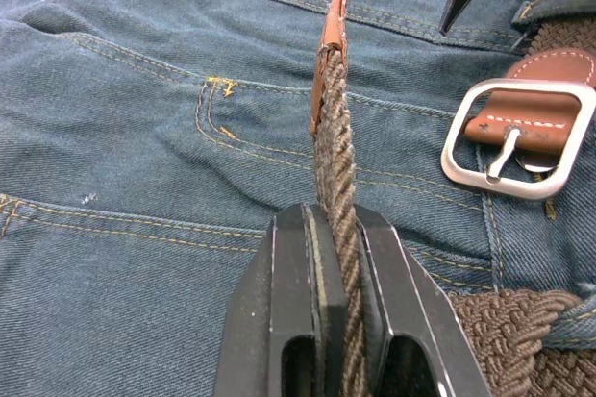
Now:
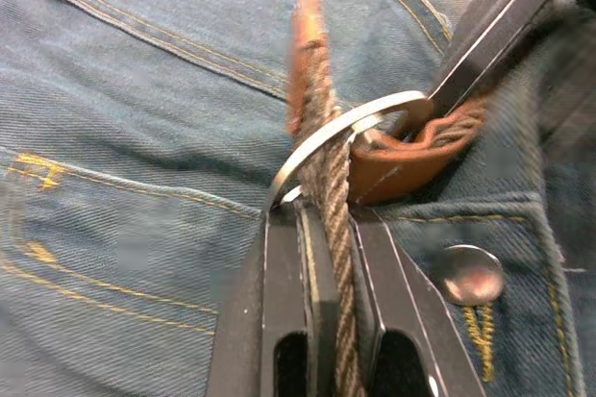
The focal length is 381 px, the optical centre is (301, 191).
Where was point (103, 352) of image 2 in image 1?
[274, 184]
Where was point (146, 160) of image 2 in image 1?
[290, 74]
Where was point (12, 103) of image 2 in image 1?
[202, 48]
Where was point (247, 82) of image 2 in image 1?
[357, 20]
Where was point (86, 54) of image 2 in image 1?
[240, 13]
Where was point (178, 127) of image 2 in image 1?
[310, 53]
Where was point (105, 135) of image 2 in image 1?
[260, 61]
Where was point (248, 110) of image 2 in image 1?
[360, 38]
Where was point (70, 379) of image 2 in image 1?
[255, 199]
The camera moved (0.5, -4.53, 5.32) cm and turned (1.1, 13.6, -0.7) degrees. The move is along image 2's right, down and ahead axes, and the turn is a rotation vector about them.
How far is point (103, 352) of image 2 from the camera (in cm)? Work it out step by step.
Match in image 1: (274, 184)
Lens distortion: small
With the camera's turn undone = (274, 184) rotated by (-1.1, -13.6, 0.7) degrees = (180, 190)
Parallax in y = 190 − 352 = -162 px
Pixels from centre = 190 − 191 = -1 px
Depth = (focal length × move down − pixels from centre × move ahead) ÷ parallax = (381 × (-4.53) − (-1) × 5.32) ÷ (-162) = (-1725.93 − (-5.32)) ÷ (-162) = -1720.61 ÷ (-162) = 10.6 cm
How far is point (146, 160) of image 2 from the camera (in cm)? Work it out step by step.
Match in image 1: (290, 74)
Lens distortion: small
With the camera's turn undone = (290, 74) rotated by (-1.1, -13.6, 0.7) degrees = (199, 77)
Parallax in y = 77 − 160 = -83 px
Pixels from centre = 77 − 191 = -114 px
Depth = (focal length × move down − pixels from centre × move ahead) ÷ parallax = (381 × (-4.53) − (-114) × 5.32) ÷ (-83) = (-1725.93 − (-606.48)) ÷ (-83) = -1119.45 ÷ (-83) = 13.5 cm
